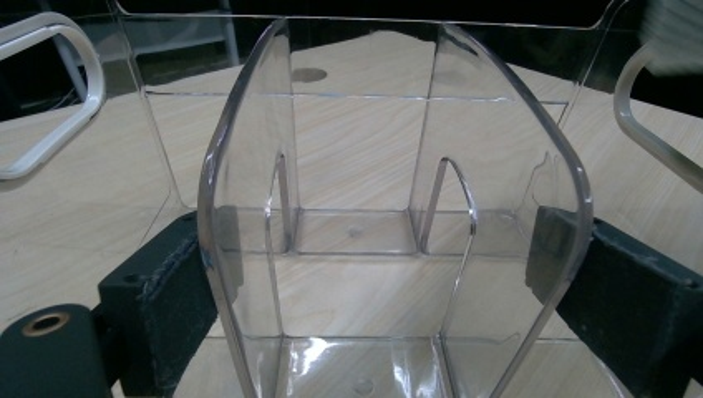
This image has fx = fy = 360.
Question: Estimate the real-world distance between the spot at [363, 27] and the spot at [615, 310]. Answer in centimeters. A rough figure will do.
Answer: 16 cm

Question: Do you think the spot at [80, 291] or the spot at [334, 380] is closer to the camera?
Answer: the spot at [334, 380]

Question: For this image, is the spot at [92, 208] less than 49 cm away from the camera?
Answer: yes

Question: Give me the range from the camera to the spot at [213, 372]. Answer in centimeters. A rough figure will do.
Answer: 17 cm

Question: Please report the distance between the lens and the spot at [363, 27]. Answer in centimeters. A rough figure will do.
Answer: 18 cm

